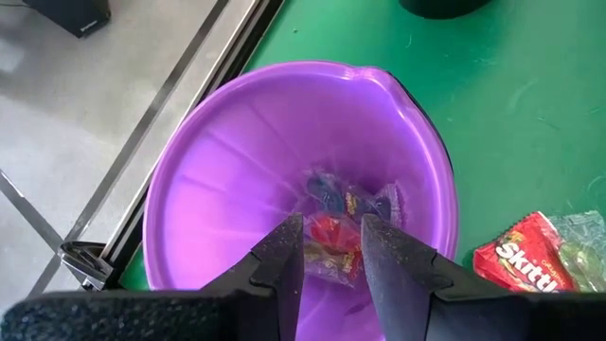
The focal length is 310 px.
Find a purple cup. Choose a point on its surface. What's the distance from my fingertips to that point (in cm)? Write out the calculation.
Where the fingertips would meet: at (334, 227), depth ≈ 11.0 cm
Purple cup: at (304, 116), depth ≈ 20.8 cm
Ahead = object depth − fingertip depth = 20.8 − 11.0 = 9.8 cm
Right of the fingertips ≈ -1.1 cm
Down from the fingertips ≈ -5.7 cm
Total distance = √(ahead² + right² + down²) = √(9.8² + (-1.1)² + (-5.7)²) = 11.4 cm
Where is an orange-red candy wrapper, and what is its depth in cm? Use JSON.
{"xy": [516, 260], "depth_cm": 21.8}
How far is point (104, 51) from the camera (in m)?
1.790
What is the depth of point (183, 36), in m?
1.622
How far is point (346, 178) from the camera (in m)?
0.269
